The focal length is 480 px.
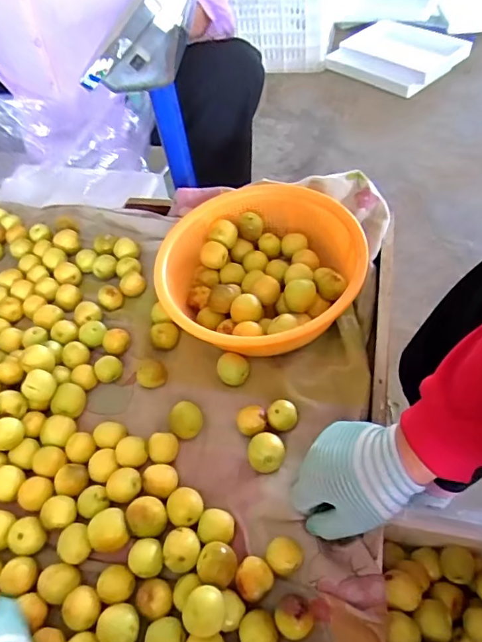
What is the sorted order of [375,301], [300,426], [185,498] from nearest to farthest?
[185,498] → [300,426] → [375,301]

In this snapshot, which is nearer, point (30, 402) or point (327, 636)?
point (327, 636)

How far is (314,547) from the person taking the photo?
485mm

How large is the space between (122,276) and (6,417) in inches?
10.50

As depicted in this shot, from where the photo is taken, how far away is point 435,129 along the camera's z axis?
1.493 metres

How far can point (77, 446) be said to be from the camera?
0.550 meters

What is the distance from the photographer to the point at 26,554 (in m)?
0.490

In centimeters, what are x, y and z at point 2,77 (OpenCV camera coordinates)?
(-49.4, -50.6, 99.4)

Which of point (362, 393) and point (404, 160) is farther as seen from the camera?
point (404, 160)

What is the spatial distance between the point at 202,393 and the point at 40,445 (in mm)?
197

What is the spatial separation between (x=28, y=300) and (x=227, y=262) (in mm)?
297

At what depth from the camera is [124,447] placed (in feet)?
1.775

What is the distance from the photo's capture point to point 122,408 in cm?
60.3

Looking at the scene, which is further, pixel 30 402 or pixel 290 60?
pixel 290 60

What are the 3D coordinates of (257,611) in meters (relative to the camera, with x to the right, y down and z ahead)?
(0.015, 0.265, 0.441)

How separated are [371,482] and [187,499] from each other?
0.186 meters

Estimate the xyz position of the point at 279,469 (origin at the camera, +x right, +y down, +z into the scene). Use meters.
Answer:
(0.042, 0.163, 0.531)

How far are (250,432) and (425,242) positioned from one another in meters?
0.844

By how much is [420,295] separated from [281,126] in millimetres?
789

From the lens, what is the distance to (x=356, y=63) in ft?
5.360

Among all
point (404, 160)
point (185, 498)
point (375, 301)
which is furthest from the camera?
point (404, 160)

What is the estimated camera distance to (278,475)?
20.75 inches

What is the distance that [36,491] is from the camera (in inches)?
20.68
